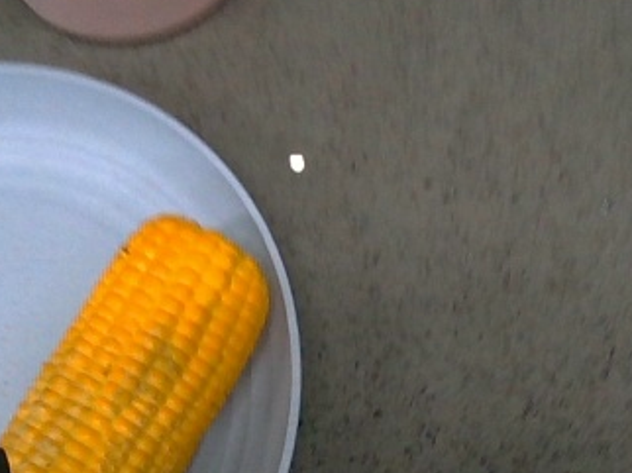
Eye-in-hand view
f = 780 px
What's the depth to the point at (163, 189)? 26.6 centimeters
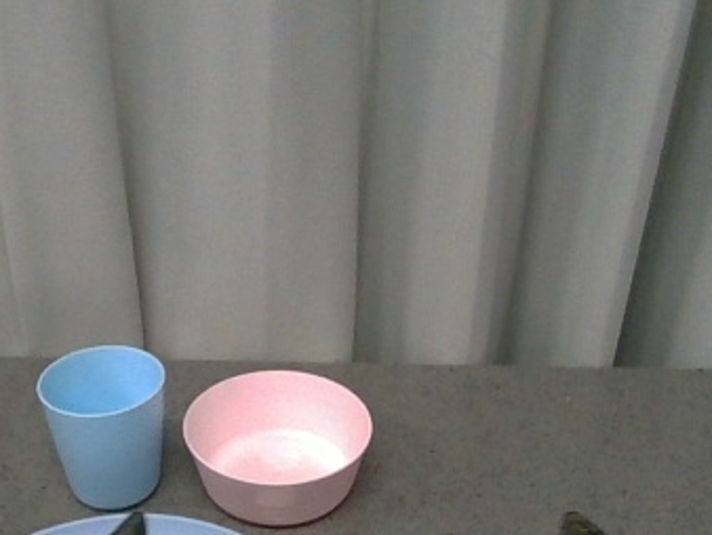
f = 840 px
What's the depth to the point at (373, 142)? 63.5 centimeters
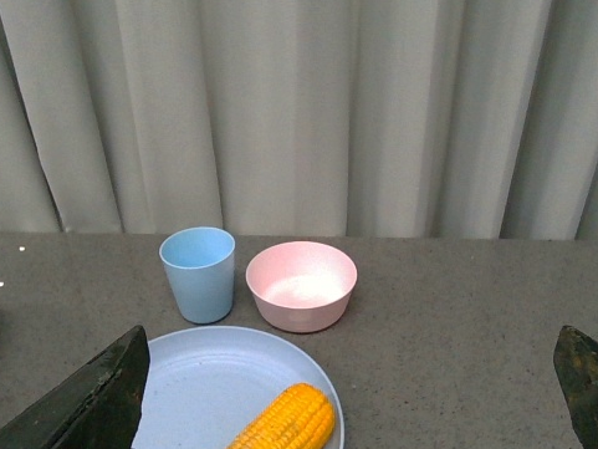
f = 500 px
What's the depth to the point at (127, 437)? 8.9 centimeters
